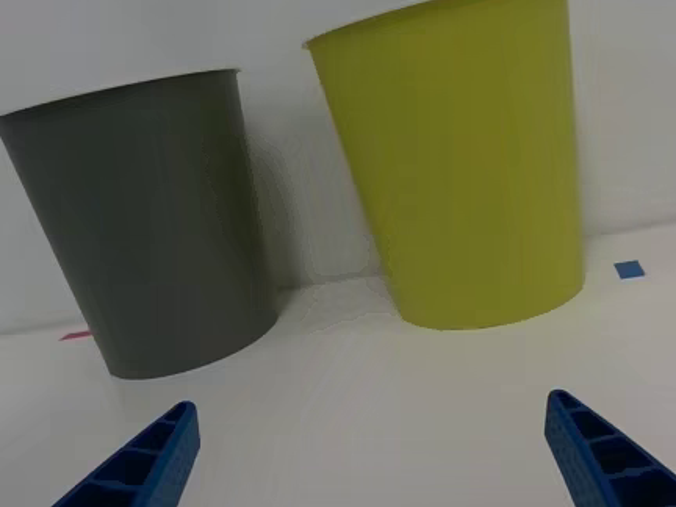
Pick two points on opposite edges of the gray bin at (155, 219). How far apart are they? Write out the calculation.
Real span ≈ 22.9 cm
Edges: (114, 88), (172, 373)
Apparent span = √((172 − 114)² + (373 − 88)²) = 291 px
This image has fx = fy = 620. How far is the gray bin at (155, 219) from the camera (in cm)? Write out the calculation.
Distance from the camera = focal length × real span / apparent span = 620 × 22.9 / 291 = 48.8 cm
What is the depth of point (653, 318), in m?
0.410
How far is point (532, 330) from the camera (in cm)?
43.3
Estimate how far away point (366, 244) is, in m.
0.648
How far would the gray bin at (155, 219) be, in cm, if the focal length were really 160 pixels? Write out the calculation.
Distance from the camera = focal length × real span / apparent span = 160 × 22.9 / 291 = 12.6 cm
